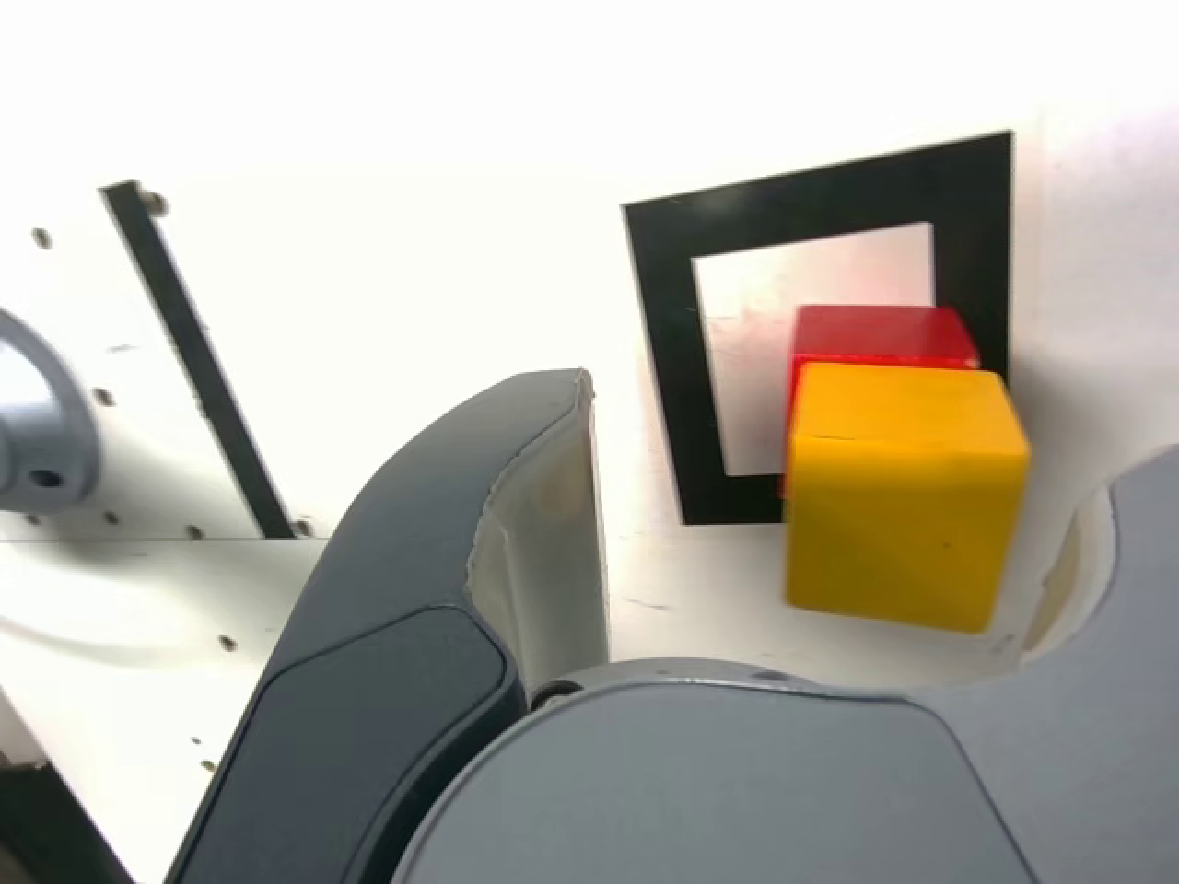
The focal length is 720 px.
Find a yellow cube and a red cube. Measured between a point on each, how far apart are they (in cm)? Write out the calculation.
Yellow cube: at (903, 487), depth ≈ 13.1 cm
Red cube: at (881, 337), depth ≈ 17.2 cm
Gap in the image plane ≈ 3.6 cm
Depth gap = 17.2 − 13.1 = 4.1 cm
Straight-line distance = √(gap in the image plane² + depth gap²) = √(3.6² + 4.1²) = 5.5 cm
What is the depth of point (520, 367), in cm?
23.6
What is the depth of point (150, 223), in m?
0.257
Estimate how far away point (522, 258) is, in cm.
22.0
